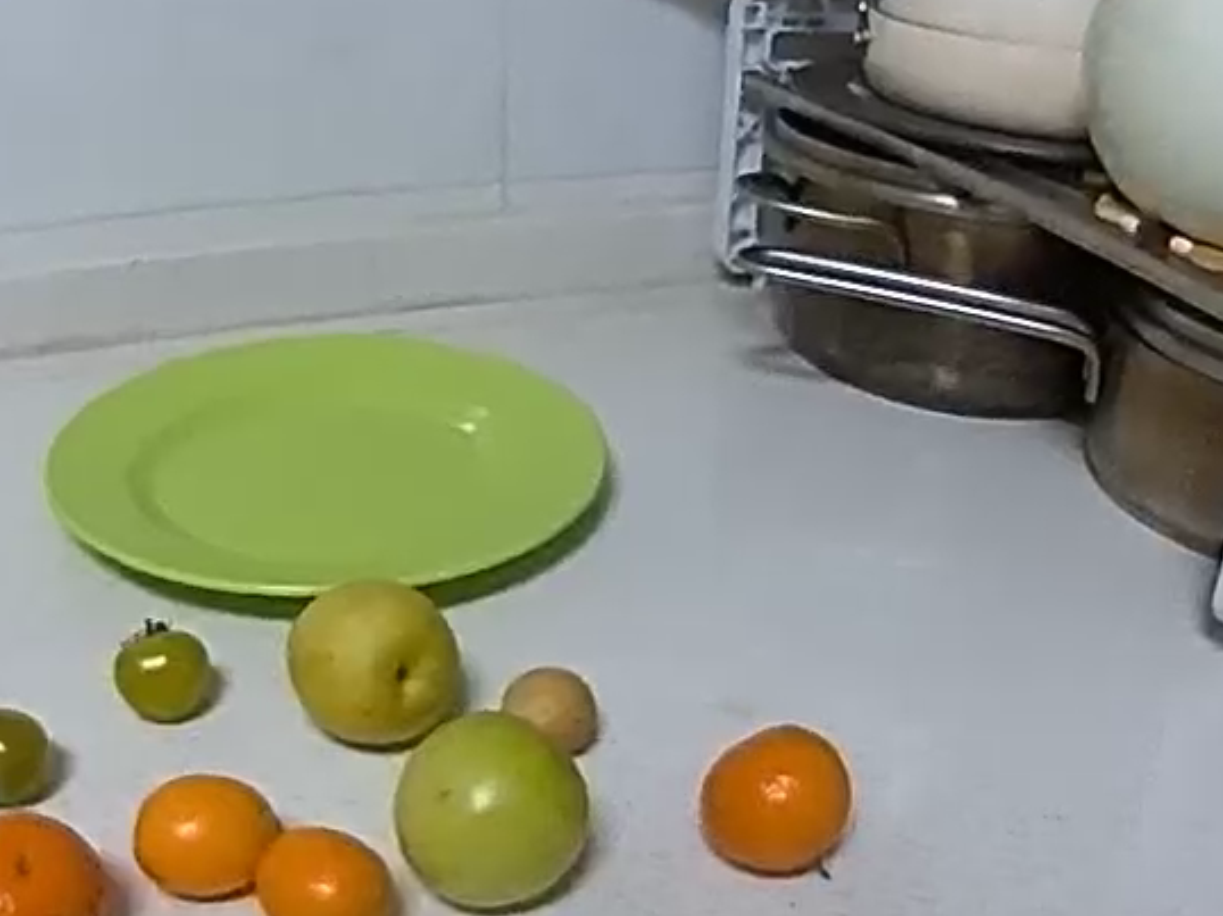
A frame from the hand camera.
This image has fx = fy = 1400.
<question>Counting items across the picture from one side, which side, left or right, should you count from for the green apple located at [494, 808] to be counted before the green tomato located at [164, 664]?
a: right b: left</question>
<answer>a</answer>
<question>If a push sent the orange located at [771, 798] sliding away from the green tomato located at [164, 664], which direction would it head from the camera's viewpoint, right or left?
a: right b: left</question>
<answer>a</answer>
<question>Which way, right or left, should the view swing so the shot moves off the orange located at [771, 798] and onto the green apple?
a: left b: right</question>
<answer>a</answer>
